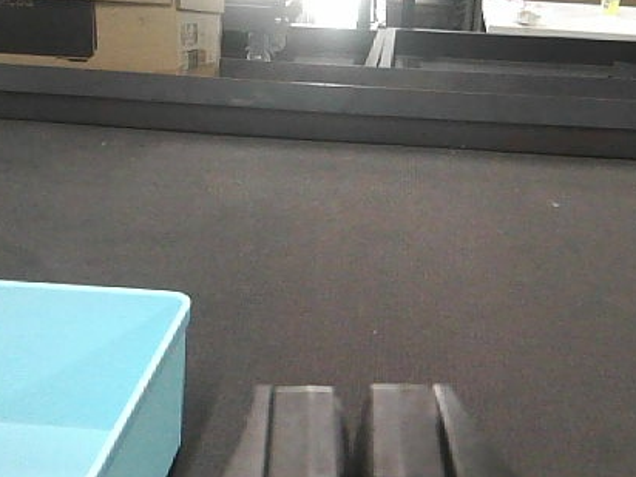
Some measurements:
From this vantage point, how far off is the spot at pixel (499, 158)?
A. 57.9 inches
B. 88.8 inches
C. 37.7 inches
C. 37.7 inches
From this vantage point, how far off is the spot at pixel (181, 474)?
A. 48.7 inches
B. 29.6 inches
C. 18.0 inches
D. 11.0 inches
C. 18.0 inches
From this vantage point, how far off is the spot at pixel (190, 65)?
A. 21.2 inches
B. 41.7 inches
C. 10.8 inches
B. 41.7 inches
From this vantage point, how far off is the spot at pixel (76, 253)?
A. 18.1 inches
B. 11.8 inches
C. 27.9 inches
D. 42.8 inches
C. 27.9 inches
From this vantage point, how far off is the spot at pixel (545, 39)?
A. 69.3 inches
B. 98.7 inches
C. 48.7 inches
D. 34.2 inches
A. 69.3 inches
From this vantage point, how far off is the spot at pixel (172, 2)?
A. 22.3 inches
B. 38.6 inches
B. 38.6 inches
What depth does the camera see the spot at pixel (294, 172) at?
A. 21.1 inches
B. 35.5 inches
B. 35.5 inches
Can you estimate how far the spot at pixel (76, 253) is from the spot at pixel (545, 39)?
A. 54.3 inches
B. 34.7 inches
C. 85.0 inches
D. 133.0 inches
A. 54.3 inches
